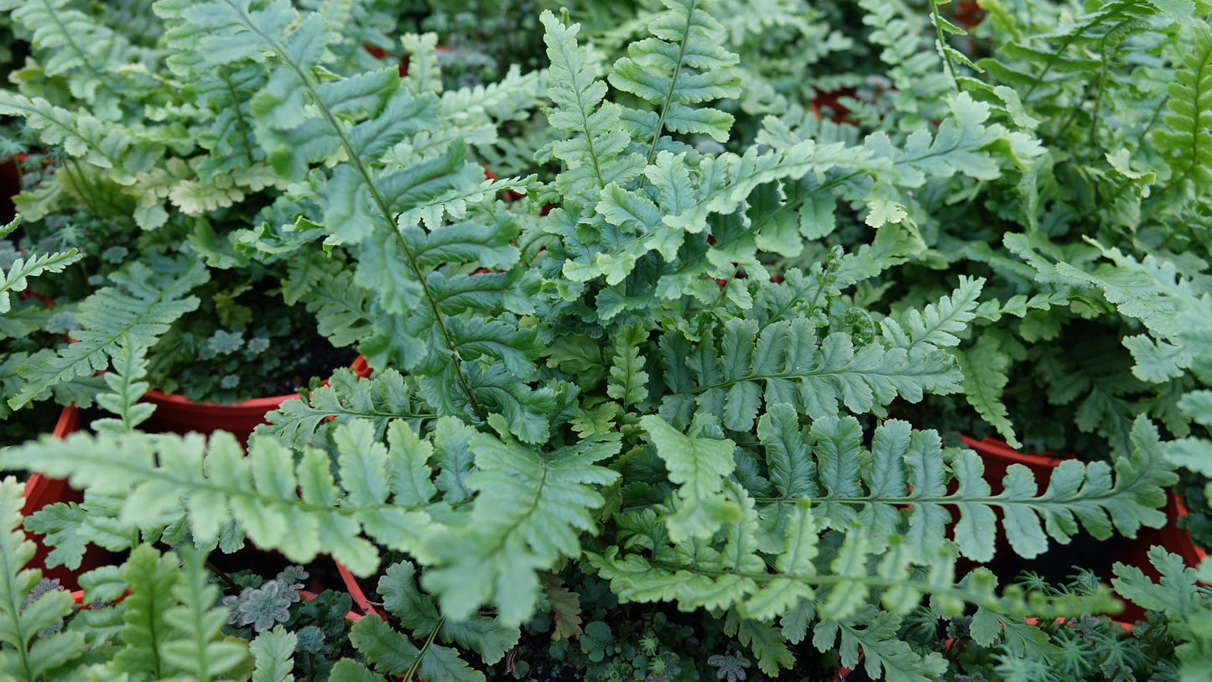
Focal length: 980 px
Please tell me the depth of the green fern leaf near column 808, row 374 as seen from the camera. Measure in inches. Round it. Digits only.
17
